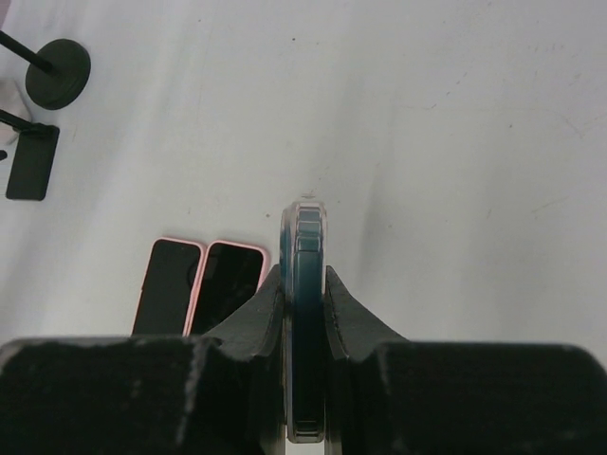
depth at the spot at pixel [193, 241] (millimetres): 447
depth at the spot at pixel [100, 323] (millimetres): 464
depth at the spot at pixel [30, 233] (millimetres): 529
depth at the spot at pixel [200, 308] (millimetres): 422
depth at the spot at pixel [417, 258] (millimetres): 371
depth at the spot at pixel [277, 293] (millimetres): 109
